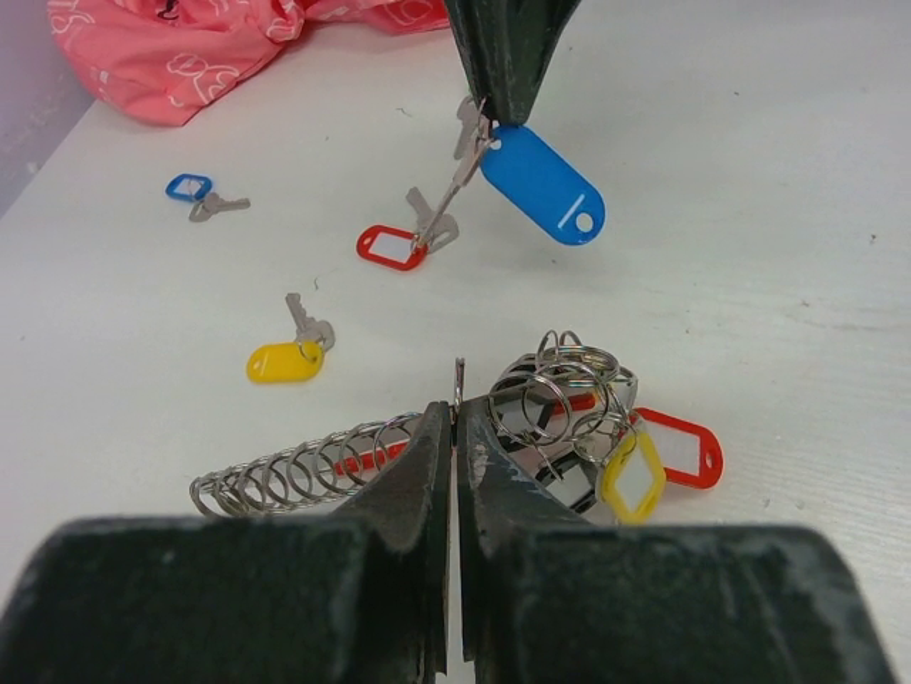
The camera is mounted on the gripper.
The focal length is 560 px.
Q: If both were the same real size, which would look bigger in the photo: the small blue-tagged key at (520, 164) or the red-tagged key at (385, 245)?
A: the small blue-tagged key
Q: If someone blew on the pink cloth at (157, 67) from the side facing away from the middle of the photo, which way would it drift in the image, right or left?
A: right
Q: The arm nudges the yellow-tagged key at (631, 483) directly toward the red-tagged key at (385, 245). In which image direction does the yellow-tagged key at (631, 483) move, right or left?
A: left
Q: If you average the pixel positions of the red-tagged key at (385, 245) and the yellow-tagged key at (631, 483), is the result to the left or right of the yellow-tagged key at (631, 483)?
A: left
